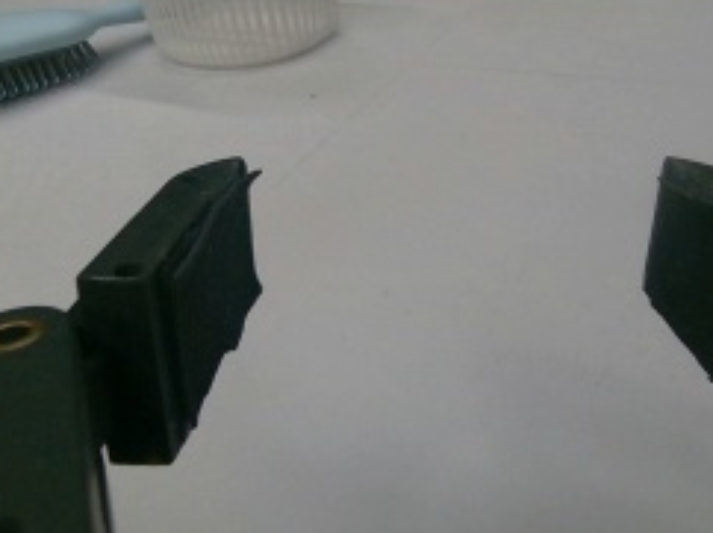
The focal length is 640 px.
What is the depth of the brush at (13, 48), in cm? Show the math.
Real size: about 4.8 cm
Edges: (8, 16), (22, 94)
Apparent size = sqrt((22 - 8)^2 + (94 - 16)^2) = 79 px
Distance from the camera = focal length * real size / apparent size = 640 * 4.8 / 79 = 38.9 cm
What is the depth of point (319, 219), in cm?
24.7
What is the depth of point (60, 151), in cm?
32.1
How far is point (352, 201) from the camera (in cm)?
25.5
